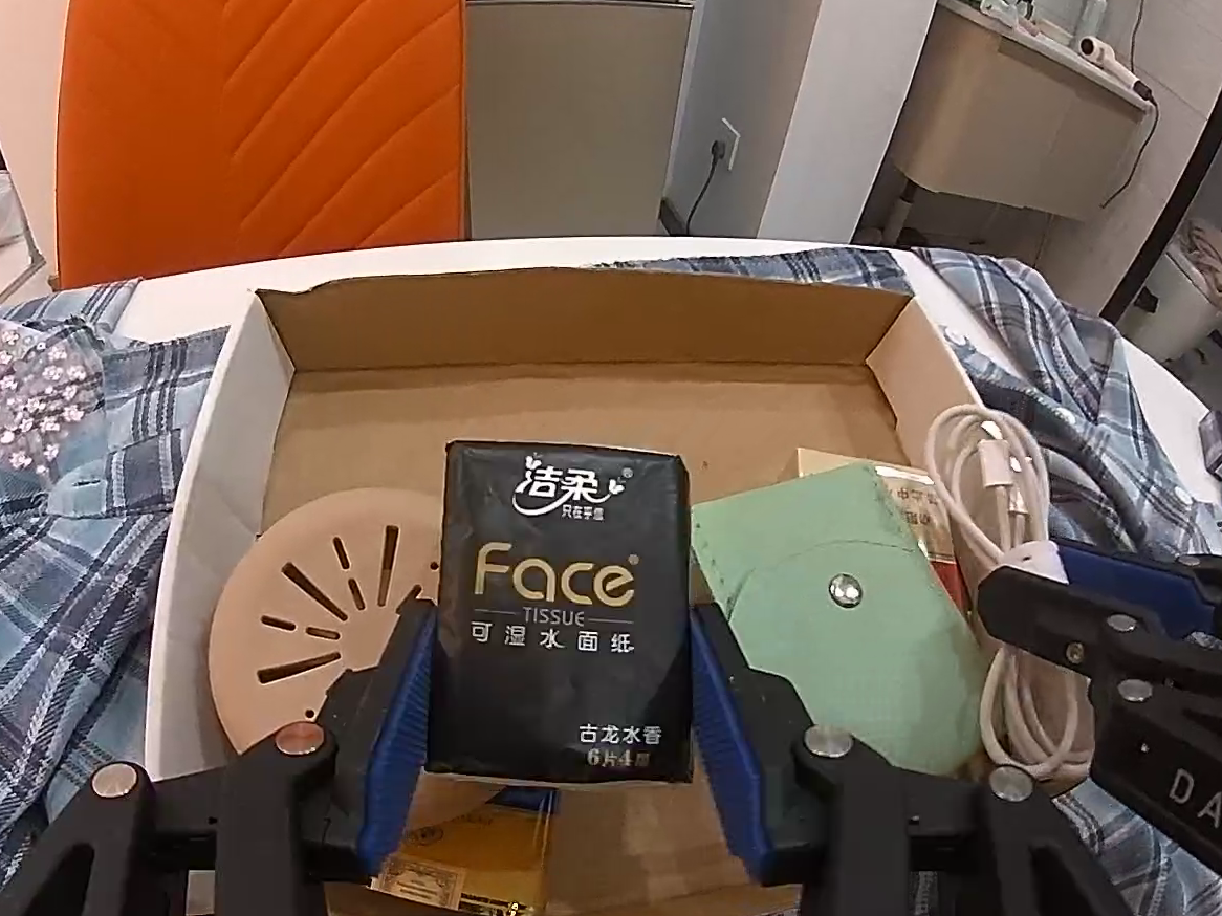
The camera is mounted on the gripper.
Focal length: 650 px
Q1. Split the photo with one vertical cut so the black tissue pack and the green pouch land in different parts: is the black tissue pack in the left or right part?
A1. left

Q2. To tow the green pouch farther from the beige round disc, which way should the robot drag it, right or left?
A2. right

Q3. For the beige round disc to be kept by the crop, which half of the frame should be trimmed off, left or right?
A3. right

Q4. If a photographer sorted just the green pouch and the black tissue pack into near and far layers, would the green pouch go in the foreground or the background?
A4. the background

